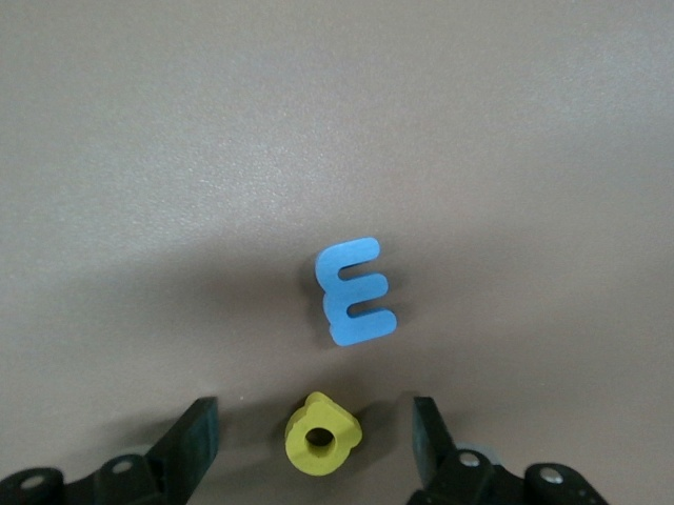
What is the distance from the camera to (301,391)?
0.510 ft

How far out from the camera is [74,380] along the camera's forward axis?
0.466 feet

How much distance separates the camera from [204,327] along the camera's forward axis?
0.486 feet

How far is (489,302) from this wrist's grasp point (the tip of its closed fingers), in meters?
0.083

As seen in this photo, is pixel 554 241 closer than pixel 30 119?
No

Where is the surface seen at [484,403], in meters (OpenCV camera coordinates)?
(0.059, 0.060, 0.167)

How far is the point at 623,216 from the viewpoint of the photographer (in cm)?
17.3

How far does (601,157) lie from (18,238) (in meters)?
0.224

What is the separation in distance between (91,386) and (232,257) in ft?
0.220

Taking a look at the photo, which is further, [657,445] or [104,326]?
[657,445]

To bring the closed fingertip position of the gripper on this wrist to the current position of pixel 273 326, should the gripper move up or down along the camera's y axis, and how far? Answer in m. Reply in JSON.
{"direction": "up", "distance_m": 0.036}

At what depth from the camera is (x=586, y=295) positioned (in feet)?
0.563

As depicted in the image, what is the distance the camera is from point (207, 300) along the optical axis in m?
0.148

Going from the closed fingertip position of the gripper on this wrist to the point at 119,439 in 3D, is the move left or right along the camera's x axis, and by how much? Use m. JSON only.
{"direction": "left", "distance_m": 0.069}

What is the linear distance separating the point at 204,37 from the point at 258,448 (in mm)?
152

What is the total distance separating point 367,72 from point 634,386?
176mm

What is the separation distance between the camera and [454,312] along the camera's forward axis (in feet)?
0.534

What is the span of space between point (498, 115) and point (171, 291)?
0.467 feet

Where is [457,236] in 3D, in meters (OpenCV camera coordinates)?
(0.046, -0.008, 0.161)

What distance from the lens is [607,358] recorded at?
17.5cm

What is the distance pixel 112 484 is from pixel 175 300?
0.202 ft

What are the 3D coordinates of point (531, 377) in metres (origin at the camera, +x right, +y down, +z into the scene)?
(0.080, 0.050, 0.170)

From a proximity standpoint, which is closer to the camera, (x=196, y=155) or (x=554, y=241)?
(x=196, y=155)

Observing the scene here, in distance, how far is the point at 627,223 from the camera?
17.3 cm

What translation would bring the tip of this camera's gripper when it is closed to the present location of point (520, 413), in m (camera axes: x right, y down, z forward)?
(0.086, 0.004, 0.005)
